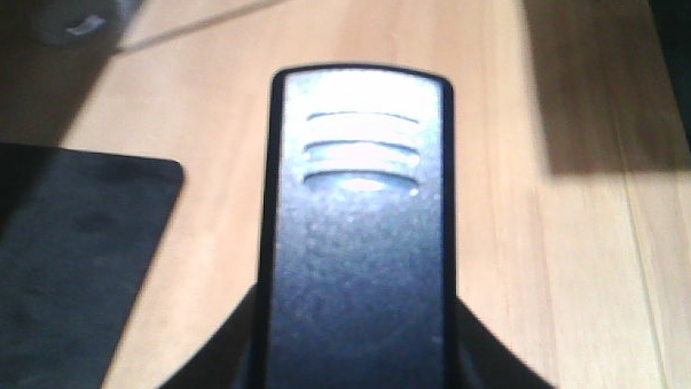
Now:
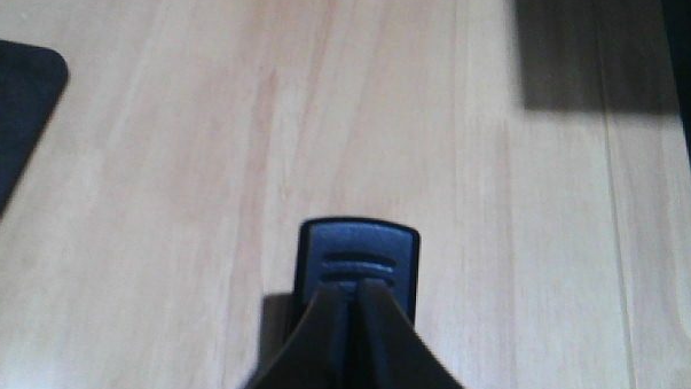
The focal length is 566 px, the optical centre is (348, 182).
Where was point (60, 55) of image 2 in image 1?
[178, 163]
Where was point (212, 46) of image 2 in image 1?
hidden
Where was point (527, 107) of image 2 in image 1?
[554, 174]
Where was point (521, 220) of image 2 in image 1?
[557, 269]
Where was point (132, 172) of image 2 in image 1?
[236, 249]
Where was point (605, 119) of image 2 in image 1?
[625, 180]
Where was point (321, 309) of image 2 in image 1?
on the gripper
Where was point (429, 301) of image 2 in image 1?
hidden
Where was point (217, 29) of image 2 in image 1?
hidden
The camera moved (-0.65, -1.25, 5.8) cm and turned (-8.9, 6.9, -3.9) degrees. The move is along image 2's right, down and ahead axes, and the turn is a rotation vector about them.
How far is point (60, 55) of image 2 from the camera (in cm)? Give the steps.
Match in image 1: (178, 163)
Lens distortion: small
With the camera's turn undone = (178, 163) rotated by (8.9, -6.9, 3.9) degrees = (101, 56)
Parallax in x = 101 - 60 = 41 px
Pixels from centre = 101 - 348 = -247 px
Depth = (focal length * move right - pixels from centre * move ahead) / parallax = (566 * (-0.65) - (-247) * 5.8) / 41 = (-367.9 - (-1432.6)) / 41 = 1064.7 / 41 = 26.0 cm
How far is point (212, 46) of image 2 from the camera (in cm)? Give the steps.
Match in image 1: hidden, so can't triangulate
Depth ≈ 27.6 cm
